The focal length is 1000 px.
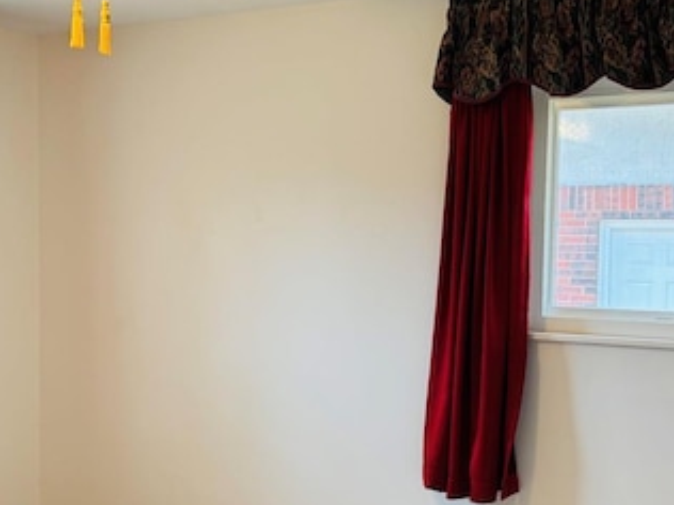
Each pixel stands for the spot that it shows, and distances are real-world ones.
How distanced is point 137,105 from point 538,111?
1694 millimetres

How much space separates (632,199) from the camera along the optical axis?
341cm

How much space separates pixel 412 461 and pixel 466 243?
857 mm

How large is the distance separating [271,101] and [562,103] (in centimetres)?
110

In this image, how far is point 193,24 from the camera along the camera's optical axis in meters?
4.07

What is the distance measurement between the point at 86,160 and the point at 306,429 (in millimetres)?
1539

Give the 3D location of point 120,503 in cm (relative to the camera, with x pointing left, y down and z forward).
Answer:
(95, 111, 430)

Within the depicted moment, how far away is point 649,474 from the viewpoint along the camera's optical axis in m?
3.34

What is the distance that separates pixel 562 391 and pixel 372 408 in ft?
2.33

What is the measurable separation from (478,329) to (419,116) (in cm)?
80

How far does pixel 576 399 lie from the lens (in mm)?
3431

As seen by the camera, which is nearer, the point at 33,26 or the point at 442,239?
the point at 442,239

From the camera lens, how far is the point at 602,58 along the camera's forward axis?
10.6 feet

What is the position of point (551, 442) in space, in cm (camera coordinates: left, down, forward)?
(-73, 65, 347)

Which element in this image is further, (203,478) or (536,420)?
(203,478)

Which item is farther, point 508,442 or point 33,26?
point 33,26

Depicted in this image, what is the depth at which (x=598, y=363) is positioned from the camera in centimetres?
340

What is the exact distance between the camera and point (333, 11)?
3.79 m

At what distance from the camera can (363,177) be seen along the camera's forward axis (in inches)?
148

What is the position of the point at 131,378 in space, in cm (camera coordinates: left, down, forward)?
(90, 55, 427)

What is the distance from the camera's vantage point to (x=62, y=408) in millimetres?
4440
